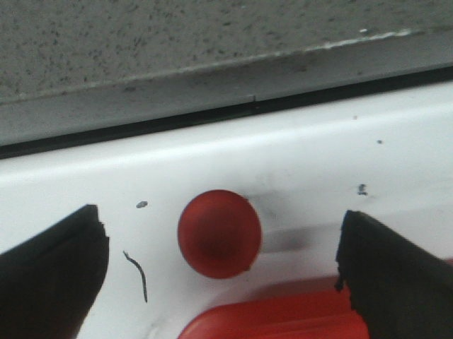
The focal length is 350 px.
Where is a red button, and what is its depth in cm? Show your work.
Location: (219, 229)
Opposite edges: (219, 190), (219, 277)
Size in pixels = 277 - 190 = 87 px
Physical size ≈ 3.9 cm
Distance = focal length × physical size / size in pixels = 350 × 3.9 / 87 = 15.7 cm
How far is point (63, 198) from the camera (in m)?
0.247
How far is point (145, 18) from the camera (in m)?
0.167
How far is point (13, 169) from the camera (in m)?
0.256
